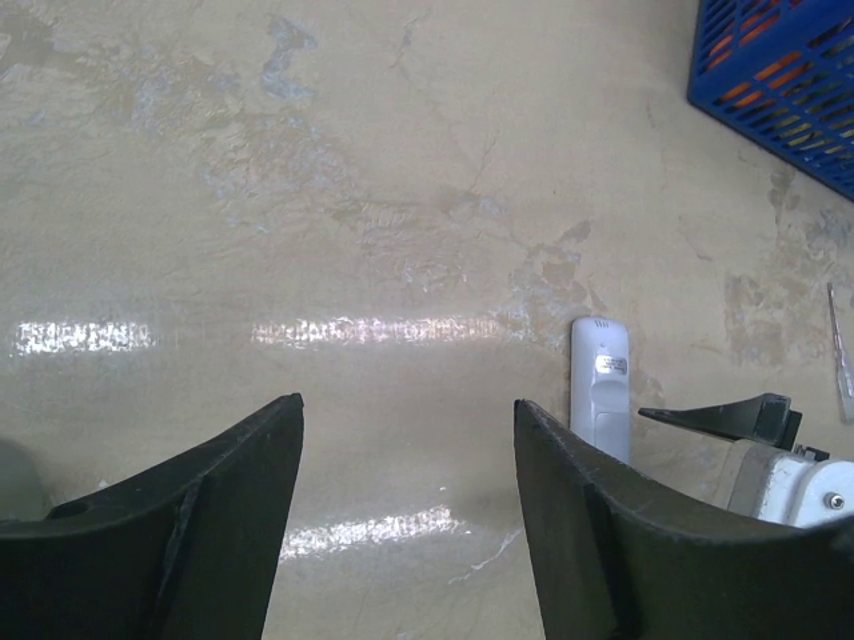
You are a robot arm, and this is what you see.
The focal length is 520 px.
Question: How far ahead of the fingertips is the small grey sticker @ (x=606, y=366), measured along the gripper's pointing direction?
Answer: The small grey sticker @ (x=606, y=366) is 13.9 cm ahead.

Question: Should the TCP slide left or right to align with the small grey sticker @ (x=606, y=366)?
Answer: I'm going with right.

